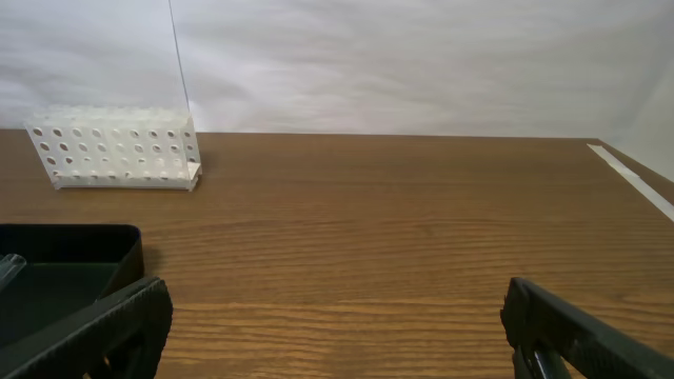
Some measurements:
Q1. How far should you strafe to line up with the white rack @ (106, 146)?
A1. Left: 30.5 cm.

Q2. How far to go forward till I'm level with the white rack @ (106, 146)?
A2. Around 29.7 cm.

